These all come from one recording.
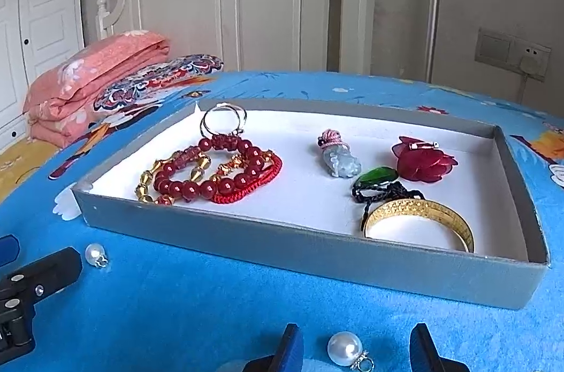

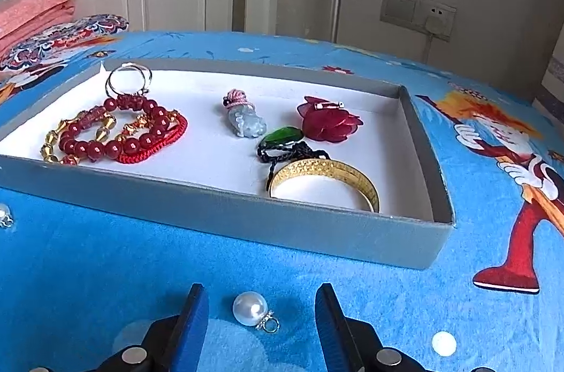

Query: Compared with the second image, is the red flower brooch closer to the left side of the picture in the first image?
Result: no
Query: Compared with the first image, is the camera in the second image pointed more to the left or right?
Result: right
